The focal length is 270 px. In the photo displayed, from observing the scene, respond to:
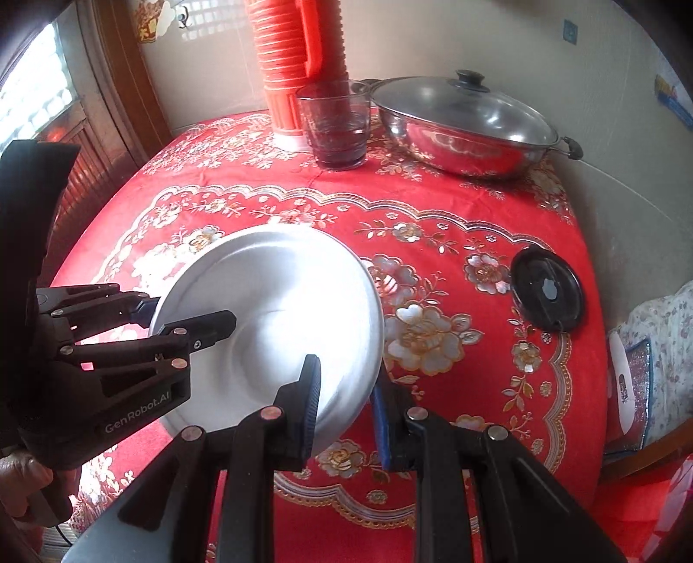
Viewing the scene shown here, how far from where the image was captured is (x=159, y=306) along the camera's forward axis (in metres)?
0.134

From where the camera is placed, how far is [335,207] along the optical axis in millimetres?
273

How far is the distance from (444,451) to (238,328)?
0.473 ft

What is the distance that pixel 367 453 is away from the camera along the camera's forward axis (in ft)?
0.489

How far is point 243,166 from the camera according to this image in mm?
349

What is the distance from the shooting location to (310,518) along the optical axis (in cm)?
12.6

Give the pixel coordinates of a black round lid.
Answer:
(548,292)

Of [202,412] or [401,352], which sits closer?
[202,412]

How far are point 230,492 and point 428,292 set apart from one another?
194mm

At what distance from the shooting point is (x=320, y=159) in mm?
308

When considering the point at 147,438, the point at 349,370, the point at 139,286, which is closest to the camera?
the point at 349,370

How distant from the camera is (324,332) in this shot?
0.497ft

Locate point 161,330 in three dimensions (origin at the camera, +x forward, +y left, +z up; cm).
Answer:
(11.5, 9.5, -2.0)

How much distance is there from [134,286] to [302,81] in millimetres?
324

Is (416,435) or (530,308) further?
(530,308)

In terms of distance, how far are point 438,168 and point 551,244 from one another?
161 millimetres

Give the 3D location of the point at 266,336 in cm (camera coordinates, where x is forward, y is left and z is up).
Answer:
(16.2, 4.9, -2.7)

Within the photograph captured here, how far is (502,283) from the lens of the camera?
0.671 feet
